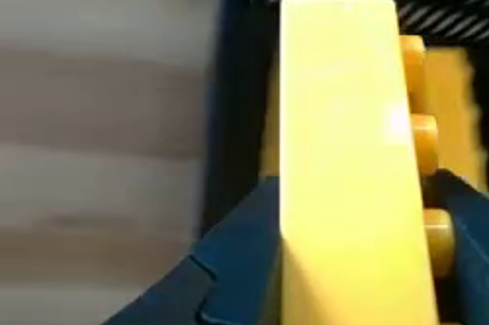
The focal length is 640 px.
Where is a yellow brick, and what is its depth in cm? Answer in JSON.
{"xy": [345, 110], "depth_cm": 9.6}
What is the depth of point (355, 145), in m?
0.092
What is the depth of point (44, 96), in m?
0.218
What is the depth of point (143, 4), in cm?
23.7
